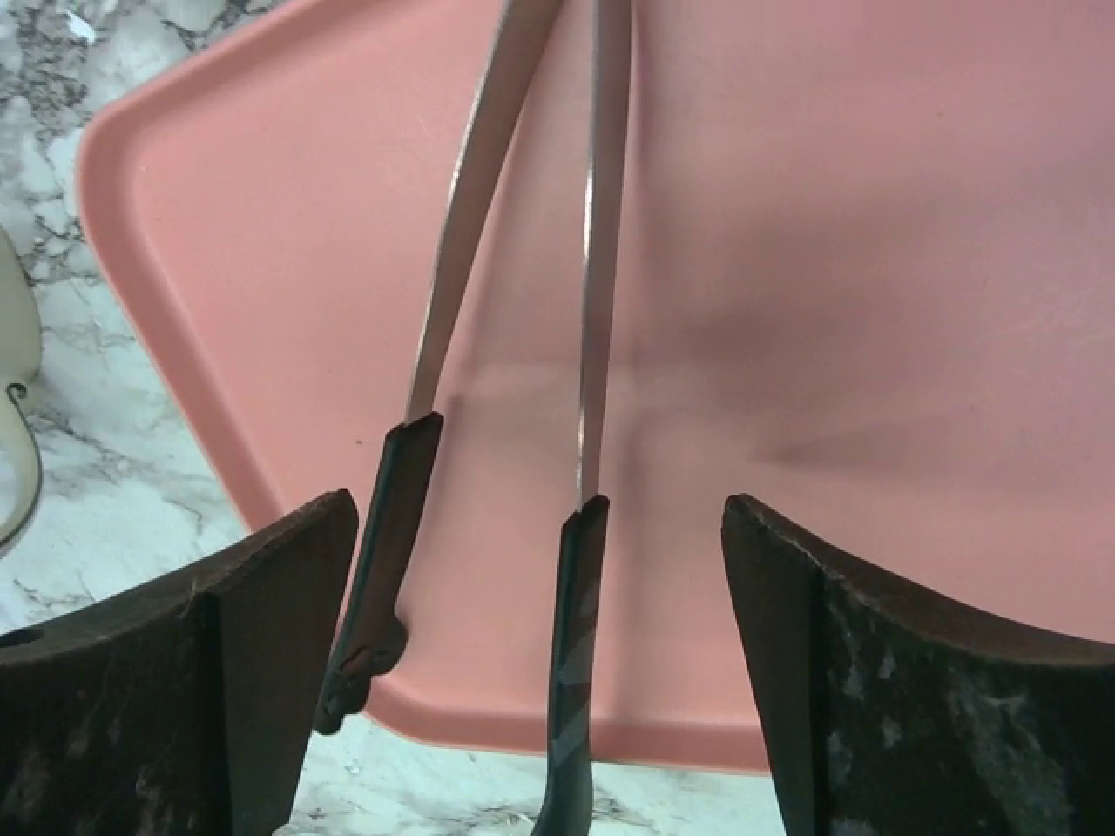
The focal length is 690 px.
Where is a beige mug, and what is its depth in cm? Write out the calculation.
Pixel: (21, 326)
Opposite edges: (21, 269), (21, 532)
Size in the image = 532 − 269 = 263 px
True size ≈ 8.8 cm
Distance from the camera = focal length × true size / size in the image = 690 × 8.8 / 263 = 23.1 cm
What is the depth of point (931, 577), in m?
0.16
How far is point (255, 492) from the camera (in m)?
0.23
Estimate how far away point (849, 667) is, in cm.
8.4
